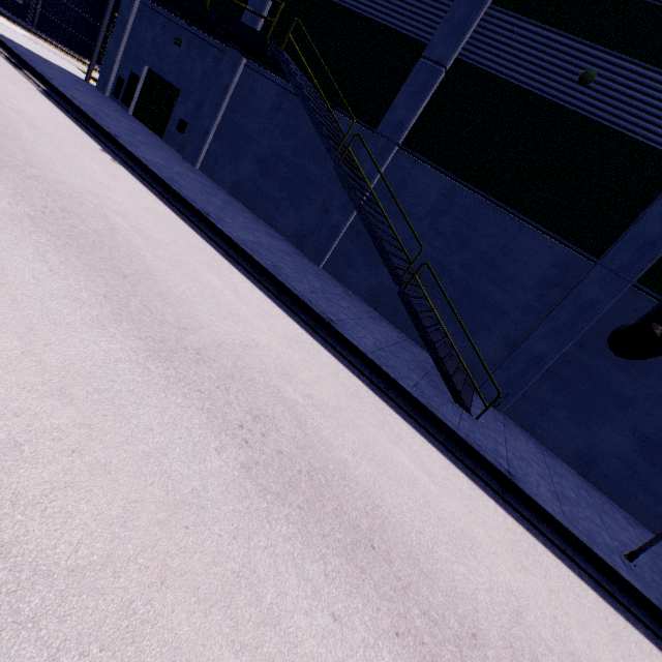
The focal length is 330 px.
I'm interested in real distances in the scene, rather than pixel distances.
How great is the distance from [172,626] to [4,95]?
517 inches

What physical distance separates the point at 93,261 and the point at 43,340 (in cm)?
209

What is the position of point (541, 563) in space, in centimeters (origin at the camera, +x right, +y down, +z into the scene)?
(330, 364, 519)

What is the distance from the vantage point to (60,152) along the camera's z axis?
780 cm

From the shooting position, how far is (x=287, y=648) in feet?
7.78

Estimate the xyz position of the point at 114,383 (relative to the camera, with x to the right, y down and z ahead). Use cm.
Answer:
(-221, 53, 338)

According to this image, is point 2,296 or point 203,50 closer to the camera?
point 2,296

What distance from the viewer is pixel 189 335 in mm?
4785

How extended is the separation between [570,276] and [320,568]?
10206 mm

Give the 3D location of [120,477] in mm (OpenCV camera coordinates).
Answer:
(-1698, 1181, 2670)

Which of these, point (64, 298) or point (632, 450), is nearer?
point (64, 298)

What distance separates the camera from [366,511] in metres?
3.93

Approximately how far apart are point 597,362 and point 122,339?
11403 millimetres

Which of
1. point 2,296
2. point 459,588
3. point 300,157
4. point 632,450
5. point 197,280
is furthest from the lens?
point 300,157

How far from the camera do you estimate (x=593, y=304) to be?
9.13 meters

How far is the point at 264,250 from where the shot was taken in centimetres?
1005

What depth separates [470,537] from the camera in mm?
4676

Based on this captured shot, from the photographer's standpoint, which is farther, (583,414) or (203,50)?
(203,50)

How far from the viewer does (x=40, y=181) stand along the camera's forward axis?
6043 millimetres

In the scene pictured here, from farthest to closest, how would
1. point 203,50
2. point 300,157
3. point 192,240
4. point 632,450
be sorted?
point 203,50, point 300,157, point 632,450, point 192,240

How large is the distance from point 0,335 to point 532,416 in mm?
11901

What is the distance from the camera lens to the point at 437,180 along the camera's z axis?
1086 cm

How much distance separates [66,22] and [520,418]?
44036 millimetres
